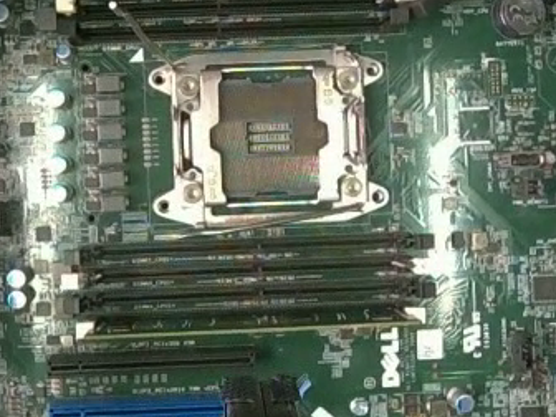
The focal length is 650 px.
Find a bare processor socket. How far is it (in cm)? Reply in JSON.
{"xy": [263, 136], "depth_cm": 28.8}
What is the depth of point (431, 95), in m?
0.29
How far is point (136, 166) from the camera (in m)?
0.29
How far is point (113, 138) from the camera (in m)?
0.28
